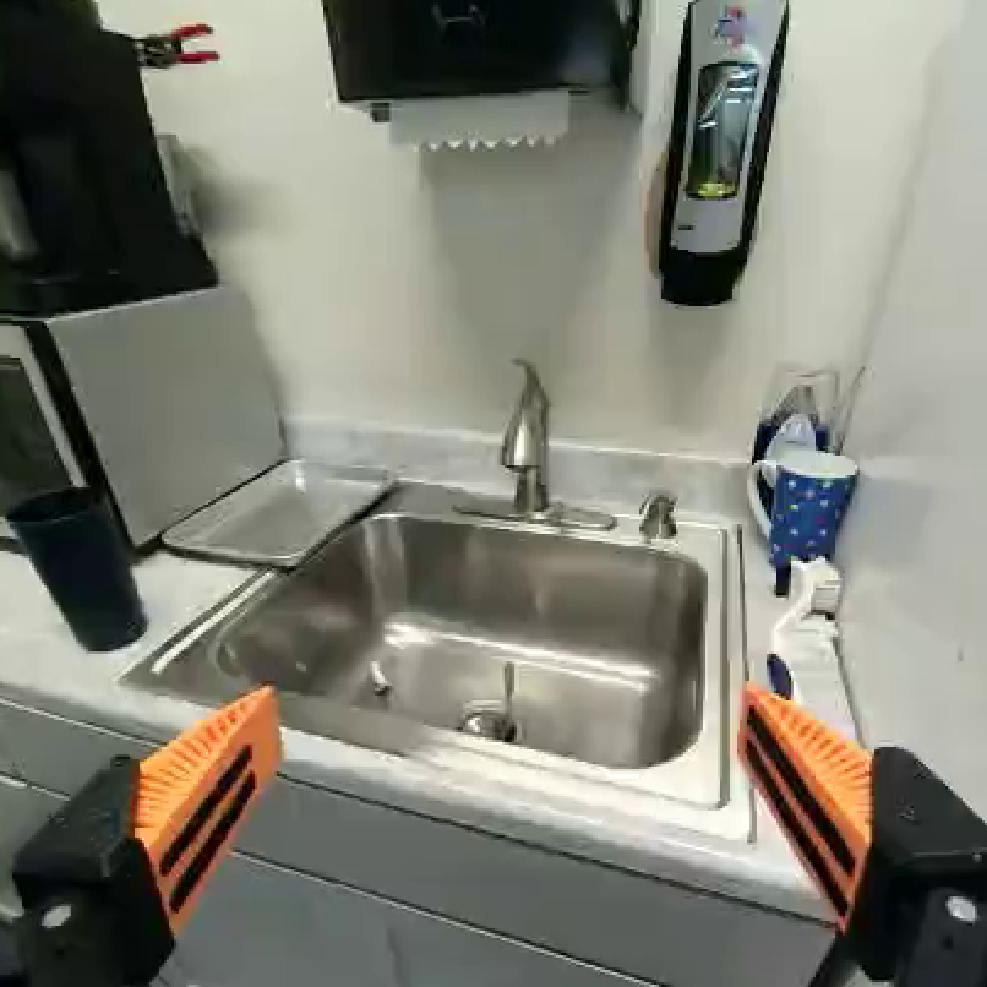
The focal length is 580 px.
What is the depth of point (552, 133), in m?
0.57
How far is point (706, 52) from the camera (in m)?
0.57
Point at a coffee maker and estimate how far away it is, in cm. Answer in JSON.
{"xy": [18, 170], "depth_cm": 66.4}
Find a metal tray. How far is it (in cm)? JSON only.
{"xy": [273, 520], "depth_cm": 88.1}
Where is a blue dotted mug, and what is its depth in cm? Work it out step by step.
Location: (811, 481)
Opposite edges: (795, 448), (819, 553)
Apparent size = sqrt((819 - 795)^2 + (553 - 448)^2) = 108 px
Real size ≈ 13.1 cm
Distance = focal length * real size / apparent size = 580 * 13.1 / 108 = 70.4 cm
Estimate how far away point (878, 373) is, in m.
0.64
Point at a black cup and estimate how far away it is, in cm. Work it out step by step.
Location: (67, 530)
Opposite edges: (48, 493), (123, 644)
Apparent size = sqrt((123 - 48)^2 + (644 - 493)^2) = 169 px
Real size ≈ 17.5 cm
Distance = focal length * real size / apparent size = 580 * 17.5 / 169 = 60.1 cm
